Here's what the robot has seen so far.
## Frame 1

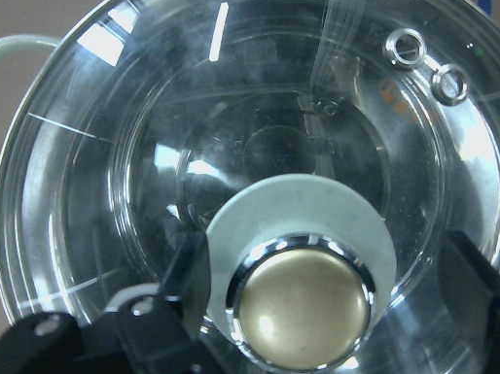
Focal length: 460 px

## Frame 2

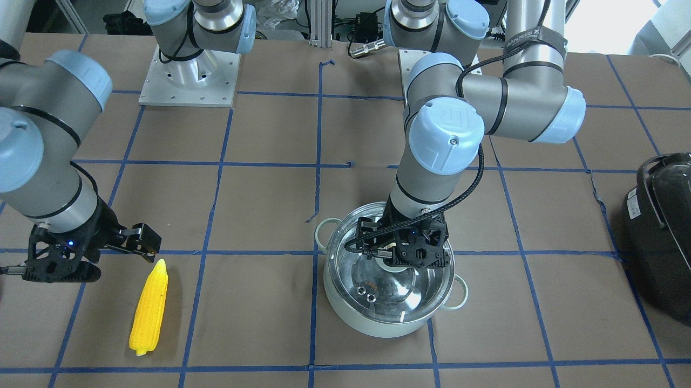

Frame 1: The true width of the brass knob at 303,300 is 0.04 m.
